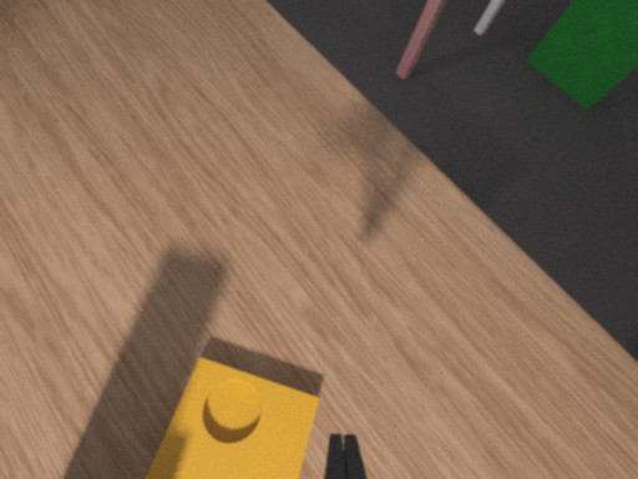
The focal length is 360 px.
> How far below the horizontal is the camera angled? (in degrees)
Approx. 60 deg.
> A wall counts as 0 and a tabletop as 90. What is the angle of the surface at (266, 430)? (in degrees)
Approx. 90 deg.
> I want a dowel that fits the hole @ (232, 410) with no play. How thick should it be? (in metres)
Approx. 0.03 m.
